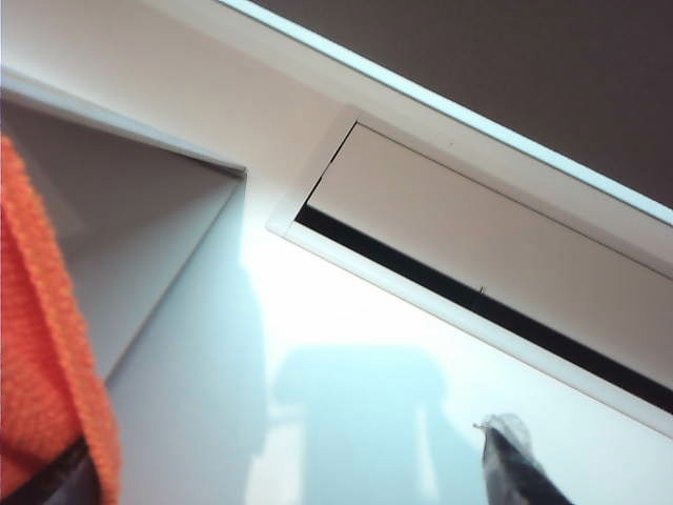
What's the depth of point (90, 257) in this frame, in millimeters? 251 mm
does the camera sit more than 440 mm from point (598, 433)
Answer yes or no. no
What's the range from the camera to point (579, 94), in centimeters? 28.7 cm
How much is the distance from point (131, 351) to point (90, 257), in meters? 0.055 m
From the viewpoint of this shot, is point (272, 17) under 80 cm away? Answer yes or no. yes
